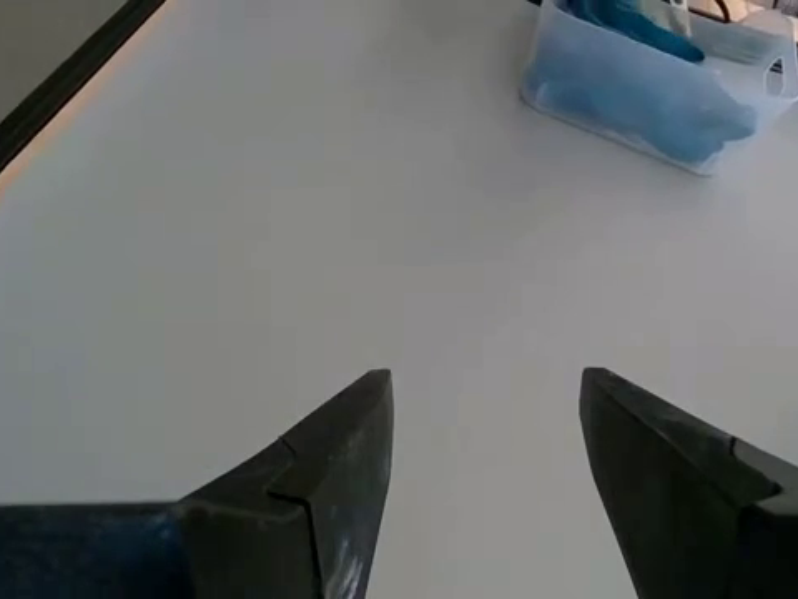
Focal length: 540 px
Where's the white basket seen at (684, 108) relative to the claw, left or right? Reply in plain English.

The answer is right.

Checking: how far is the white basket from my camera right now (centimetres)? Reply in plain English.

It's 39.9 centimetres away.

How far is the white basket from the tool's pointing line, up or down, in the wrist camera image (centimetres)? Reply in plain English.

That's 5.0 centimetres up, gripper frame.

